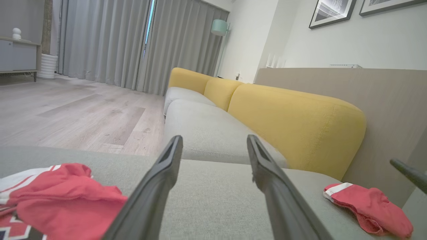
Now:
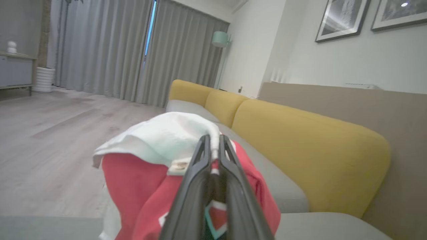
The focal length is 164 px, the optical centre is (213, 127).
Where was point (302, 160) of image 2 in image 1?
[286, 131]
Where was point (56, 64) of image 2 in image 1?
[58, 52]
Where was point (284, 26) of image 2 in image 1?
[279, 12]
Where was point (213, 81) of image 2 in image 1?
[213, 69]
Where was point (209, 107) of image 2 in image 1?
[207, 94]
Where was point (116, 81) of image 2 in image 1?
[117, 69]
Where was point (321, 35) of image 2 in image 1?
[314, 21]
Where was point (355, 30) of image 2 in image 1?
[346, 15]
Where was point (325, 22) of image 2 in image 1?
[318, 8]
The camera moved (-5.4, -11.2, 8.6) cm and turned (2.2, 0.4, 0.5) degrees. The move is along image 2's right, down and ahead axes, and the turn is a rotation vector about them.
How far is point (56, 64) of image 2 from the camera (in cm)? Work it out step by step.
Same point in image 1: (58, 52)
Lens distortion: too large to triangulate
Depth by eye: about 272.5 cm
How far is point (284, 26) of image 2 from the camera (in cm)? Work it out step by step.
Same point in image 1: (279, 12)
Lens distortion: small
With the camera's turn undone = (279, 12) rotated by (-2.2, -0.4, -0.5) degrees = (275, 21)
Disparity in x = 275 - 284 = -9 px, too small to triangulate
Depth by eye: about 174.9 cm
